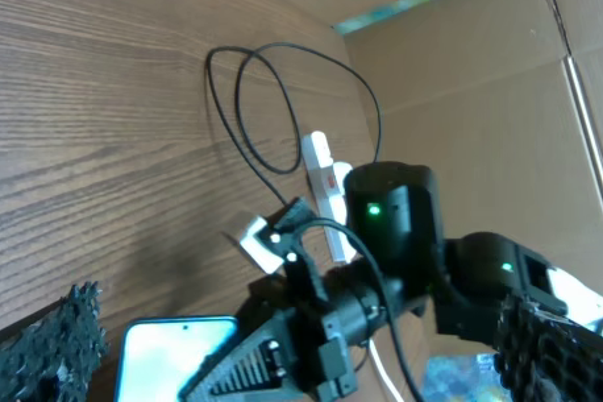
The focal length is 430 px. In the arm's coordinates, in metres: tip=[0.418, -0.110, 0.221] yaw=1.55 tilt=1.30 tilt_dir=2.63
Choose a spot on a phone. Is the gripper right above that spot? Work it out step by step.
Phone: at (169, 343)
Where the gripper would land: left of the image
Error right in the image ~ 0.124 m
Error up in the image ~ 0.026 m
Image right, in the arm's axes = (cos(yaw), sin(yaw)) = (cos(1.55), sin(1.55)) = (0.021, 1.000)
Image up, in the arm's axes = (-sin(yaw), cos(yaw)) = (-1.000, 0.021)
Move = error right * image right + error up * image up = 0.124 * (0.021, 1.000) + 0.026 * (-1.000, 0.021) = (-0.023, 0.125) m
New position = tip + move = (0.418, -0.110) + (-0.023, 0.125) = (0.395, 0.015) m
Length of the move = sqrt((-0.023)**2 + 0.125**2) = 0.127 m
Lined up (within 0.02 m)? 0.127 >= 0.02, so no
